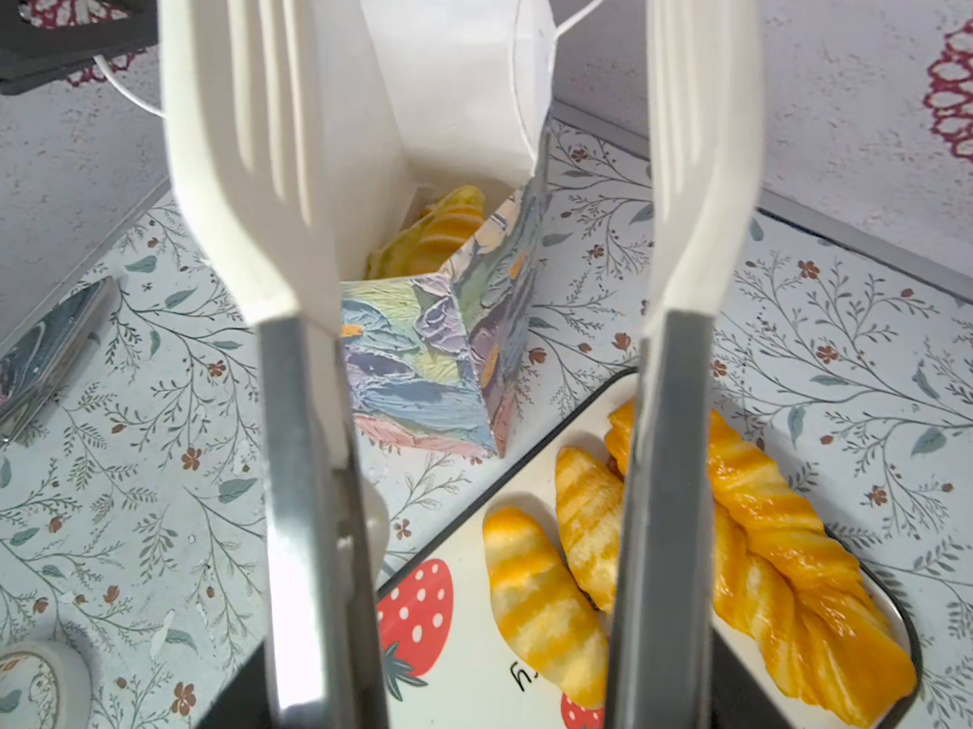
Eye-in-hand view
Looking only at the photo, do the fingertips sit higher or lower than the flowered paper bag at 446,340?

Lower.

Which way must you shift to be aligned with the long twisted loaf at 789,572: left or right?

Right.

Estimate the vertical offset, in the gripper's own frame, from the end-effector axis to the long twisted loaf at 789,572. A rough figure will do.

0.24 m down.

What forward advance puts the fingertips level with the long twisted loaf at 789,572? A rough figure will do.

0.20 m.

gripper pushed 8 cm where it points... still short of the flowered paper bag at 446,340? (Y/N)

Y.

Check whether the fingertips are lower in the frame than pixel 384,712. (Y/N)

N.

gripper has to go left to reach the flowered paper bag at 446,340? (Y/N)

Y.

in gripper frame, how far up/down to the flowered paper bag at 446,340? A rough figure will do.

0.06 m down.

